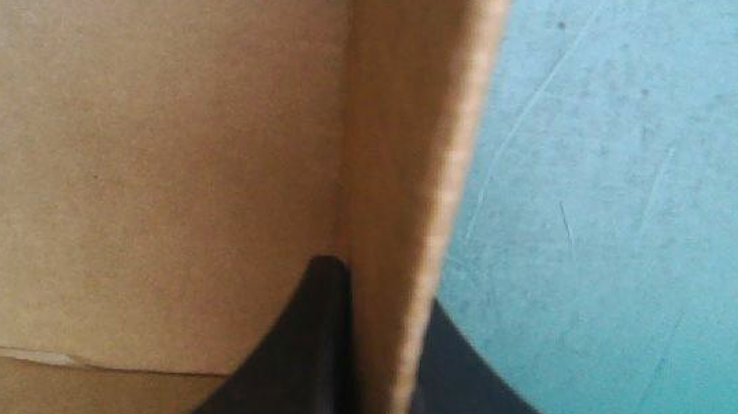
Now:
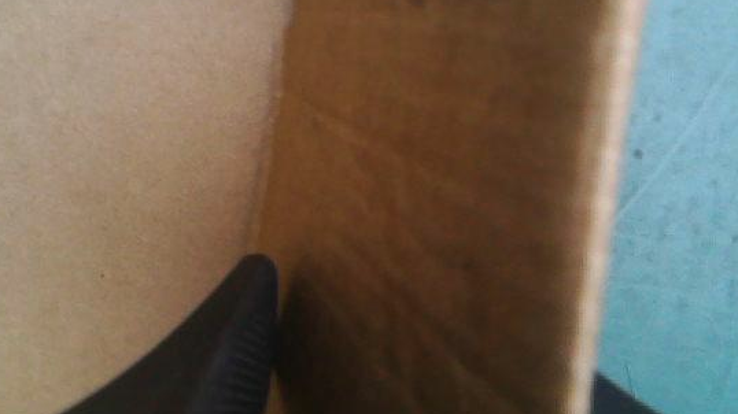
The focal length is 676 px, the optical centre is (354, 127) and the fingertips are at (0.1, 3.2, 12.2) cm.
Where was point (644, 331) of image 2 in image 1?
[573, 175]
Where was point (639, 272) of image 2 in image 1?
[567, 125]
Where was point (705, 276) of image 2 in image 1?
[622, 126]
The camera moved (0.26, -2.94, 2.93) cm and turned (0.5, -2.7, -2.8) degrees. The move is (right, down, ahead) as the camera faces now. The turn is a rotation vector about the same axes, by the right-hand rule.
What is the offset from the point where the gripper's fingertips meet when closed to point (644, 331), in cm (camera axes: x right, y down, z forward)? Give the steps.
Match in image 1: (573, 175)
Lens distortion: small
With the camera's turn undone = (573, 175) rotated by (-0.5, 2.7, 2.8) degrees = (606, 193)
Parallax in y = 193 - 331 = -138 px
Pixels from centre = 193 - 127 = 66 px
Depth = (focal length * move down - pixels from centre * move ahead) / parallax = (676 * (-2.94) - 66 * 2.93) / (-138) = (-1987.44 - 193.38) / (-138) = -2180.82 / (-138) = 15.8 cm
Right of the camera = (x - centre x) * depth / focal length = (644 - 354) * 15.8 / 676 = 6.8 cm
Down from the camera = (y - centre y) * depth / focal length = (331 - 127) * 15.8 / 676 = 4.8 cm
Offset = (right, down, depth) - fingertips = (6.8, 4.8, 15.8) - (0.1, 3.2, 12.2) = (6.7, 1.6, 3.6) cm
Between the fingers? no
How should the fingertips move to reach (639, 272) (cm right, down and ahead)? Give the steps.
Match in image 1: (567, 125)
Lens distortion: small
With the camera's turn undone = (567, 125) rotated by (-0.5, 2.7, 2.8) degrees = (602, 142)
Parallax in y = 142 - 272 = -130 px
Pixels from centre = 142 - 127 = 15 px
Depth = (focal length * move down - pixels from centre * move ahead) / parallax = (676 * (-2.94) - 15 * 2.93) / (-130) = (-1987.44 - 43.95) / (-130) = -2031.39 / (-130) = 15.6 cm
Right of the camera = (x - centre x) * depth / focal length = (639 - 354) * 15.6 / 676 = 6.6 cm
Down from the camera = (y - centre y) * depth / focal length = (272 - 127) * 15.6 / 676 = 3.3 cm
Offset = (right, down, depth) - fingertips = (6.6, 3.3, 15.6) - (0.1, 3.2, 12.2) = (6.5, 0.1, 3.4) cm
Between the fingers? no
